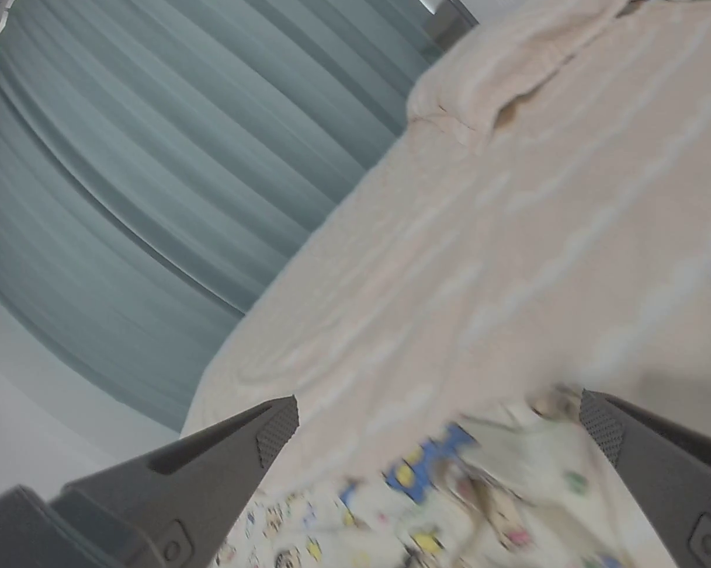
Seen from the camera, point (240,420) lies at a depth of 7.9 centimeters.
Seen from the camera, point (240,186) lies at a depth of 137.1 centimeters.
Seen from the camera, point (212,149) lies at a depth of 128.2 centimeters.
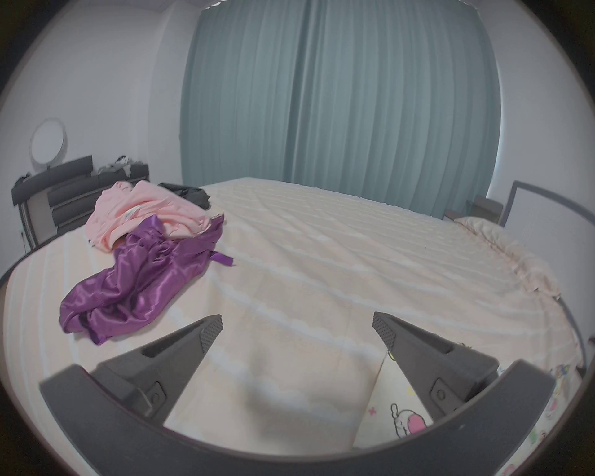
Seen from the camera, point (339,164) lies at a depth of 117.5 centimeters.
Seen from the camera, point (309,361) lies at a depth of 13.6 centimeters.
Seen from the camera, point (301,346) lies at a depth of 15.0 centimeters.
